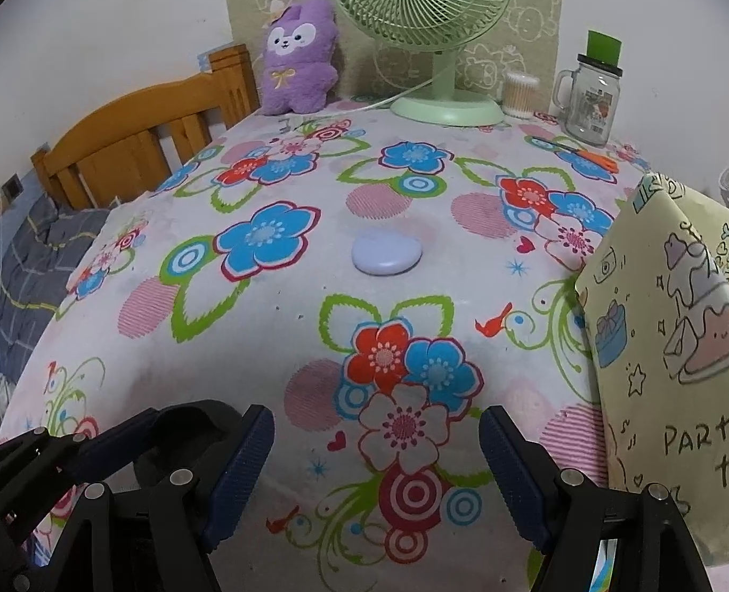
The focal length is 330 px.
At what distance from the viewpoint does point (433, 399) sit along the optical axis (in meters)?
0.14

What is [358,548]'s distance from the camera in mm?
102

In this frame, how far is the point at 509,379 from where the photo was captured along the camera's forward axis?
0.15 meters

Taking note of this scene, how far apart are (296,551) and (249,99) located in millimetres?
675

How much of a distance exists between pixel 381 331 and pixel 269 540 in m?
0.12

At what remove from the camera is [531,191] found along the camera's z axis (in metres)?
0.27

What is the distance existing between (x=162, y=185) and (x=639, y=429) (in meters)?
0.49

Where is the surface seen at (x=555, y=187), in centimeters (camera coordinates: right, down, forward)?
(18.6, -11.1, 27.2)

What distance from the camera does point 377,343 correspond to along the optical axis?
168 mm

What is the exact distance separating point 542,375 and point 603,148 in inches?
17.64

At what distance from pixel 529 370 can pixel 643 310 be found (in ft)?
0.22

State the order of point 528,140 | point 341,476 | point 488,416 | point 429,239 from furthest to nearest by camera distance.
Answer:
point 528,140
point 429,239
point 341,476
point 488,416

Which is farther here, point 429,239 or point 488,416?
point 429,239

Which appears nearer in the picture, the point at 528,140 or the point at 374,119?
the point at 528,140

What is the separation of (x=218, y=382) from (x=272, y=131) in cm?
39.0

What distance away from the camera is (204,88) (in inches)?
19.85

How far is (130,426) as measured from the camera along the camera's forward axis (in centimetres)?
11.1

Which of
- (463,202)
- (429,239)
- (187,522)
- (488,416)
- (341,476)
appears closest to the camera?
(187,522)

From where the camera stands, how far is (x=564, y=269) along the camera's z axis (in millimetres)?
196

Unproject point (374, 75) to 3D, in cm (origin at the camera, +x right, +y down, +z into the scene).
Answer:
(1.4, -40.1, 49.9)

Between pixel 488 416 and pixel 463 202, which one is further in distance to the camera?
pixel 463 202

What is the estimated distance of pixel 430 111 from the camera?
390 millimetres

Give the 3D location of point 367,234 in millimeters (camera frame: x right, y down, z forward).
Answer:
(2, -43, 225)
